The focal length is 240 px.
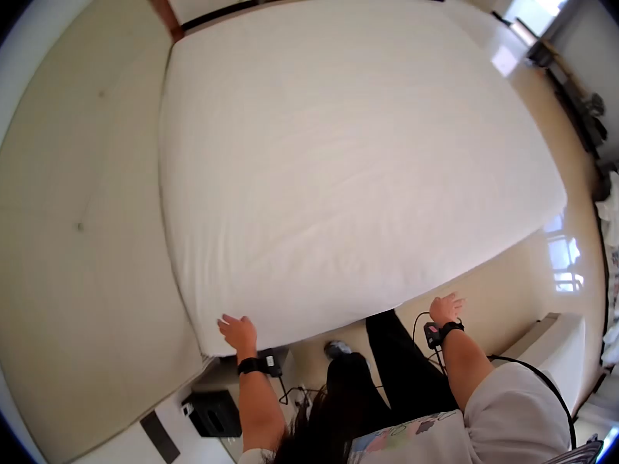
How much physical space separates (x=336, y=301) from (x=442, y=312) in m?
0.318

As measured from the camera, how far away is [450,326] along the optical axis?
454mm

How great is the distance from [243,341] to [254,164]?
0.588 meters

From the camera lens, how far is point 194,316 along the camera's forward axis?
690mm

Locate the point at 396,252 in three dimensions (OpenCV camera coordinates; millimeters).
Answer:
(275, 64, 714)

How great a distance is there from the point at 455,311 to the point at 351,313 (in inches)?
12.66

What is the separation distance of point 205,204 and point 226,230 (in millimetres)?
131

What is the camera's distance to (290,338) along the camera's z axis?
686 millimetres

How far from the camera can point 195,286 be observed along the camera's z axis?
709mm

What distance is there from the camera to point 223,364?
105.2 cm

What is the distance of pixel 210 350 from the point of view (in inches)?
27.73

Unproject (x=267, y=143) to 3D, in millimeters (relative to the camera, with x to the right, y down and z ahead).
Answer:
(-162, -335, 847)

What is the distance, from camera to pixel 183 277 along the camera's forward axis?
28.18 inches

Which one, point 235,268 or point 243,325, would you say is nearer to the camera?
point 243,325

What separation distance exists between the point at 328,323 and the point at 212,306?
379mm

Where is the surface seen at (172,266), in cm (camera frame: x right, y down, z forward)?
(-47.9, 12.1, 72.4)

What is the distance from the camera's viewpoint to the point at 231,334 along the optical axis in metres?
0.565

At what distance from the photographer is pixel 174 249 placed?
73.2 centimetres

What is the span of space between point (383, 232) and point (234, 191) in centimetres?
50.4

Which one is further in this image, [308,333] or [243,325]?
[308,333]
